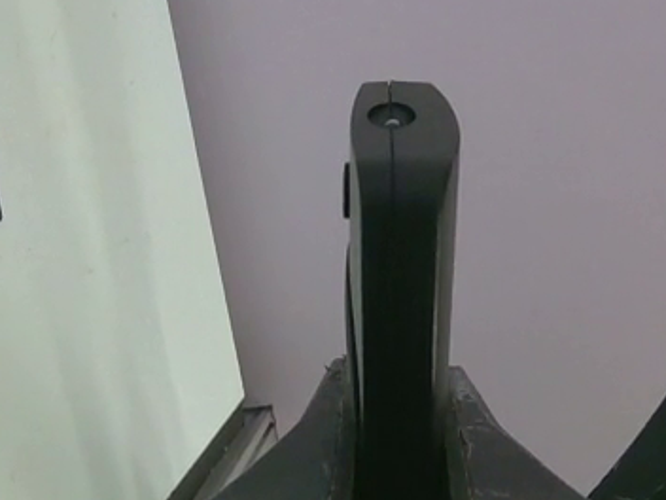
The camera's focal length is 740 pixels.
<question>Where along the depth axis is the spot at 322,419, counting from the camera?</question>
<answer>Looking through the camera, the spot at 322,419 is about 11.1 cm away.</answer>
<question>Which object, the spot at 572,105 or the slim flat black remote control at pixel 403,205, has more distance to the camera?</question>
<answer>Between the spot at 572,105 and the slim flat black remote control at pixel 403,205, the greater distance from the camera belongs to the spot at 572,105.</answer>
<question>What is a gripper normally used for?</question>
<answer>It is used to grasp and hold objects so they can be moved.</answer>
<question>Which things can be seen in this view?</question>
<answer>Dark handheld device, gripper fingers, pale surfaces</answer>
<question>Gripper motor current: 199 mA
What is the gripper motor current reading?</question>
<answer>199 mA</answer>
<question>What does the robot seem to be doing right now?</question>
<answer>The gripper seems to be holding up a slim dark object between its fingers.</answer>
